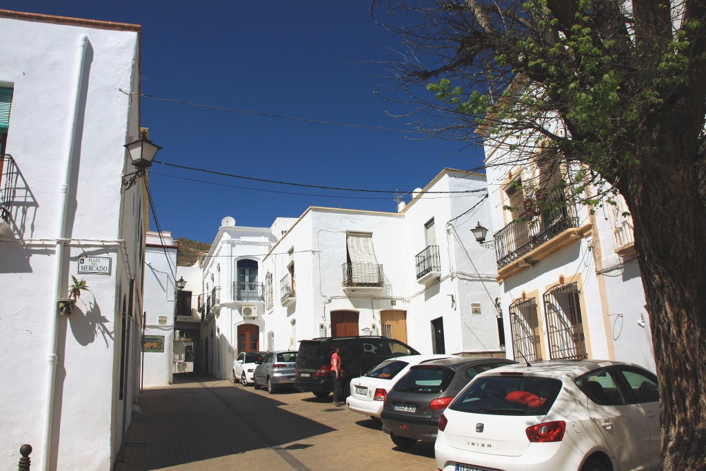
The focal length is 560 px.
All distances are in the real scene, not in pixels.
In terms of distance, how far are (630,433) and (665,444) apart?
2.53ft

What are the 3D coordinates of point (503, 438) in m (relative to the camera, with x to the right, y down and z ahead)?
(1.47, 1.98, 5.42)

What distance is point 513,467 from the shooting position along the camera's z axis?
522 centimetres

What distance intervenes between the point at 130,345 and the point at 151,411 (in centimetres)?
471

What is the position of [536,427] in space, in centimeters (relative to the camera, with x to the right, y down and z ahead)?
(175, 183, 532)

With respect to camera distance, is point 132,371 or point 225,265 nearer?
point 132,371

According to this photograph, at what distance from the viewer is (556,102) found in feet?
18.9

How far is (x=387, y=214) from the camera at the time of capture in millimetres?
23734

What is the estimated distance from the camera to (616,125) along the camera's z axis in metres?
5.21

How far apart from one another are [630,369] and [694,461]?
189 cm

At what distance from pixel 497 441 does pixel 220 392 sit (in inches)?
677

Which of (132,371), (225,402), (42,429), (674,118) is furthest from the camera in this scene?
(225,402)

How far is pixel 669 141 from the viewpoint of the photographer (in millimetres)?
5109

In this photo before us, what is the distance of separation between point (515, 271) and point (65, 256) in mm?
9686

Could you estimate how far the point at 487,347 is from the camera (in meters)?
18.1

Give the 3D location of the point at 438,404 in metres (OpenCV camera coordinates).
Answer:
(1.24, 2.47, 8.12)

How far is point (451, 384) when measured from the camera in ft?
27.7

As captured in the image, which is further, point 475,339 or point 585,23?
point 475,339

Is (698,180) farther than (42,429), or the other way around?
(42,429)

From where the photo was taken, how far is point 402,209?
2419 cm

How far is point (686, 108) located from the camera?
17.1 feet

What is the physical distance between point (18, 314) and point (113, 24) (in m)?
4.78

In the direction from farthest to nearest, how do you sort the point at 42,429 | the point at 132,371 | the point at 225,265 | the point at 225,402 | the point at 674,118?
the point at 225,265 > the point at 225,402 > the point at 132,371 > the point at 42,429 > the point at 674,118
